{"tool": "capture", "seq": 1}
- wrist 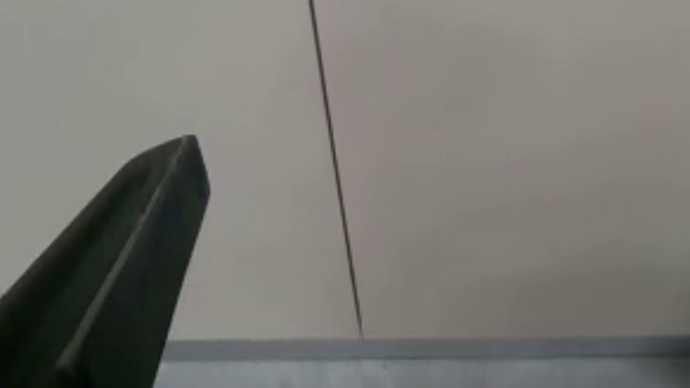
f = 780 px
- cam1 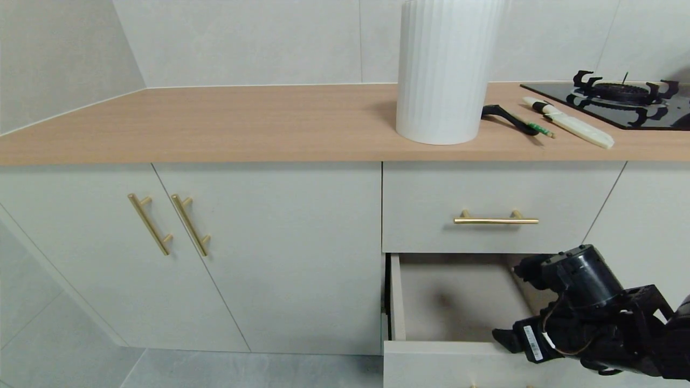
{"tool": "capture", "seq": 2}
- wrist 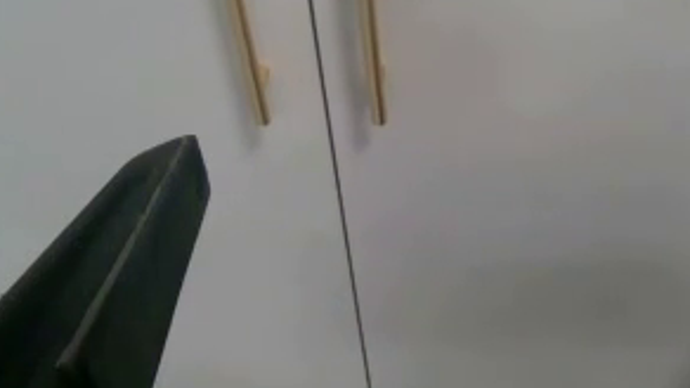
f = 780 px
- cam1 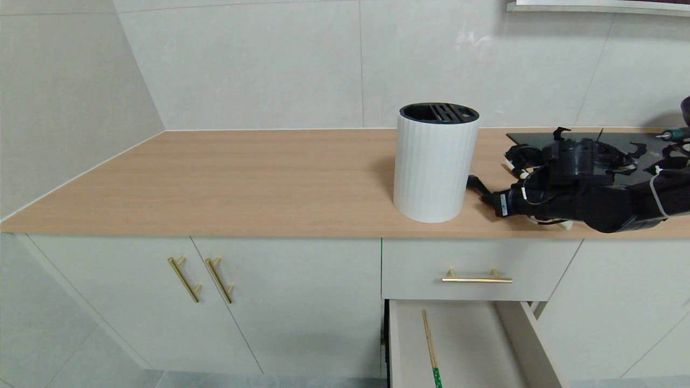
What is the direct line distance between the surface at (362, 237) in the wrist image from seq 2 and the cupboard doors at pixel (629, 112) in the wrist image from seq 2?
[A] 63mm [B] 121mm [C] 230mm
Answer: C
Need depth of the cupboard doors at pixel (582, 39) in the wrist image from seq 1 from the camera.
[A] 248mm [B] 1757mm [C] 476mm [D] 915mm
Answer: C
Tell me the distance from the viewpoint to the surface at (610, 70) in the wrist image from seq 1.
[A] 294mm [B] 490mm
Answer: B
